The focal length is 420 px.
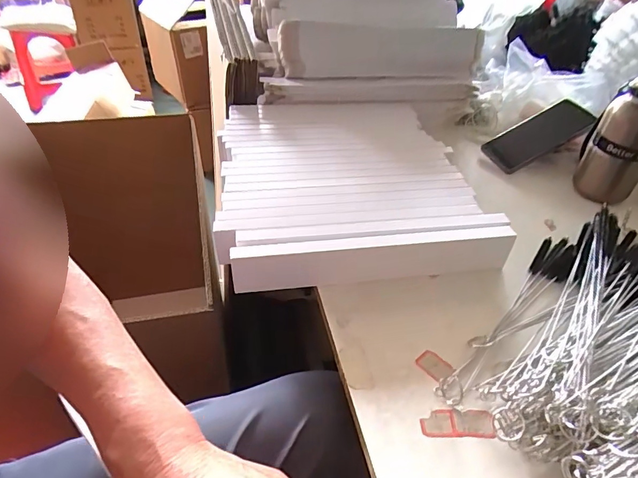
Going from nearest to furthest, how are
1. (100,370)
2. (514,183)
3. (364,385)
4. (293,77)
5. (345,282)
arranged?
(100,370) < (364,385) < (345,282) < (514,183) < (293,77)

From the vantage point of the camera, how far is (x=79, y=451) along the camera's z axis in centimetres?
35.5

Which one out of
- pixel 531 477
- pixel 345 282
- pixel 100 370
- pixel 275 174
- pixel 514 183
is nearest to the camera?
pixel 100 370

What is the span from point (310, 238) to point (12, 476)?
0.326 metres

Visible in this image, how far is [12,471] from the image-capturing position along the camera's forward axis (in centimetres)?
34.5

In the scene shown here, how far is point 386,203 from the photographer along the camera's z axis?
49.7 centimetres

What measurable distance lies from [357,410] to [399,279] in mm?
162

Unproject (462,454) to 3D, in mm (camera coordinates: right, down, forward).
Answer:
(113, 169, 329)

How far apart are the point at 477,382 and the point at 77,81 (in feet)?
7.518

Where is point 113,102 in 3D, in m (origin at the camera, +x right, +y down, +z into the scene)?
(-0.998, -0.665, 2.042)

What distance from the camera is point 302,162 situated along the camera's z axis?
0.560 metres

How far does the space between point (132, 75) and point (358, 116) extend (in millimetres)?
2288

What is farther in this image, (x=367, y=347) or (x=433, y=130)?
(x=433, y=130)

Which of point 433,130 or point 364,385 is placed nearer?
point 364,385

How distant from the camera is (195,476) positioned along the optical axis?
24.3cm

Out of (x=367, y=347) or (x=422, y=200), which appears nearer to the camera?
(x=367, y=347)

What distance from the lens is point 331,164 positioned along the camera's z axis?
0.555m

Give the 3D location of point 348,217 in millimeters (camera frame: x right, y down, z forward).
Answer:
(33, -24, 471)

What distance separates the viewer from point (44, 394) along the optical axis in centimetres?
56.9

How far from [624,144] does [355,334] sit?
0.433m

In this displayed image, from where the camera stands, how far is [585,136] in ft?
2.012

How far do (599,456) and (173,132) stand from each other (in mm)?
907

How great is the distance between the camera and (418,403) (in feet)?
1.188
